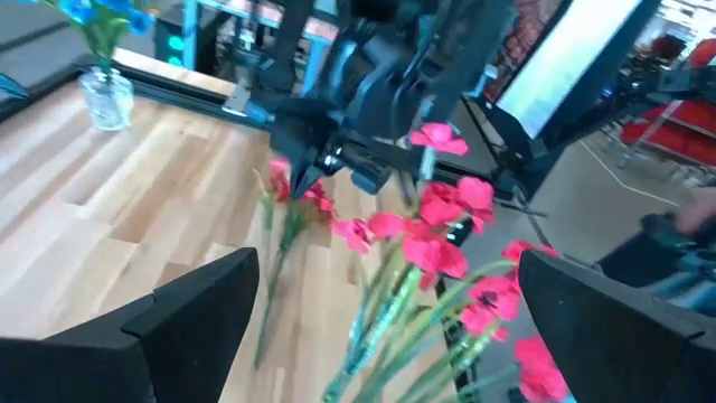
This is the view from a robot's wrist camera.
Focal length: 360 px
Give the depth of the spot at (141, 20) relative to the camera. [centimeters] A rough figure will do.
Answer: Around 48cm
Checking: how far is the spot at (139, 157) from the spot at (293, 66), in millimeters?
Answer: Around 319mm
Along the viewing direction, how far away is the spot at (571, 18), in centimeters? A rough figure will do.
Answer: Around 234cm
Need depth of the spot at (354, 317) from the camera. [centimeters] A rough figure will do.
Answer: Around 51cm
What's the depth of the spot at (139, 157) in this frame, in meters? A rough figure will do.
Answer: Around 0.61m
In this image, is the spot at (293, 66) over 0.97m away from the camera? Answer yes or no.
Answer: No
